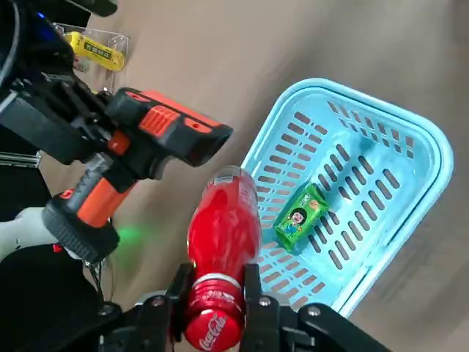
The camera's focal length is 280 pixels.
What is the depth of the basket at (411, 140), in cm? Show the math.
Real span ≈ 23.2 cm
Edges: (248, 151), (406, 239)
Apparent span = √((406 − 248)² + (239 − 151)²) = 181 px
Distance = focal length × real span / apparent span = 280 × 23.2 / 181 = 35.9 cm
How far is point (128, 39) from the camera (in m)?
0.977
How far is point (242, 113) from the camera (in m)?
0.670
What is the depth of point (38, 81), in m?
0.251
